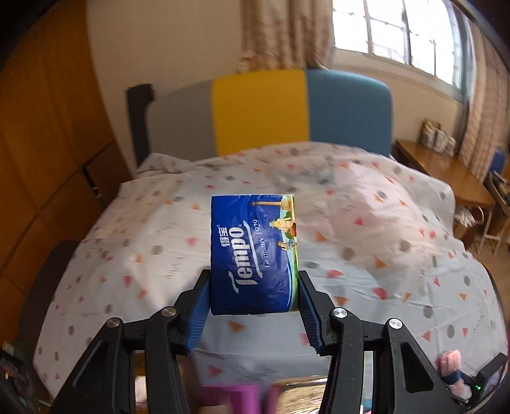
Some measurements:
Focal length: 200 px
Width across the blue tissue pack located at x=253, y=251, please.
About 4.9 centimeters.
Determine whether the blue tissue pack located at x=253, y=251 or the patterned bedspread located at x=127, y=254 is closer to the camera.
The blue tissue pack.
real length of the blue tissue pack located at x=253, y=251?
About 7.0 centimeters.
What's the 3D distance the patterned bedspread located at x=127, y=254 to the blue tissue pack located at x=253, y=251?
About 48.1 centimeters.
